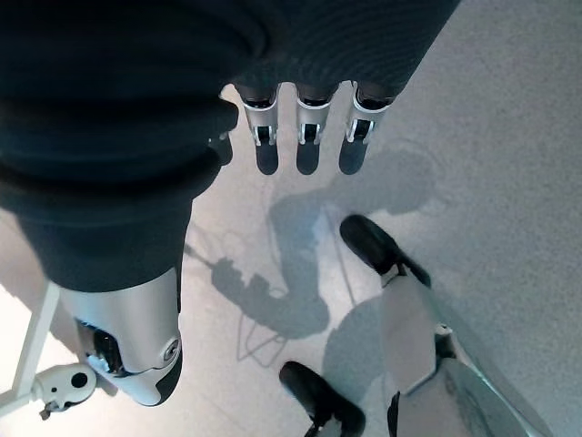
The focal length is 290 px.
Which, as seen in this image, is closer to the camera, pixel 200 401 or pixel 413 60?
pixel 413 60

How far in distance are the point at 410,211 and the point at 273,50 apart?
0.524m

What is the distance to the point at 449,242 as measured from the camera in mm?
532

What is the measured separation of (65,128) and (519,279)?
0.643 meters

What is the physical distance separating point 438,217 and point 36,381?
3.328ft

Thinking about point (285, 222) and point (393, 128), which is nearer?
point (393, 128)

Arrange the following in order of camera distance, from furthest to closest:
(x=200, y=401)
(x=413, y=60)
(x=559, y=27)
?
(x=200, y=401), (x=559, y=27), (x=413, y=60)

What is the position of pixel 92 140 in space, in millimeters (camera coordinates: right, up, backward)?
(-48, 24, -76)

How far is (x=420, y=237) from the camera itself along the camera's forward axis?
1.797ft

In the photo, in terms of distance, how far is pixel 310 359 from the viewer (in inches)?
24.79

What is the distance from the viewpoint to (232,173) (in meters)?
0.675

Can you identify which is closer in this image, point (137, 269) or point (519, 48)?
point (137, 269)

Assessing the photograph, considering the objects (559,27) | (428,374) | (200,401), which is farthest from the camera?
(200,401)

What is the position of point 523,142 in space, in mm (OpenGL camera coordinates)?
(414, 150, -485)

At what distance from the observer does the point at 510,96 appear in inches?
19.20

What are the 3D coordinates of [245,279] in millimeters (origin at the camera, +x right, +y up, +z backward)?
(-71, -113, -676)

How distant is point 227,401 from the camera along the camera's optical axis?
2.317 ft

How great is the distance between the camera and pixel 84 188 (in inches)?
3.43

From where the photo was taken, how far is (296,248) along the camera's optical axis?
62.9 cm

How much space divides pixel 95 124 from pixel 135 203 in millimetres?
27

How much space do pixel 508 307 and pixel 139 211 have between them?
624 mm

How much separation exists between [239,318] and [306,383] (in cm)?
20.5

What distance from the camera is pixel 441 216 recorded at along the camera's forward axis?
53.3 cm
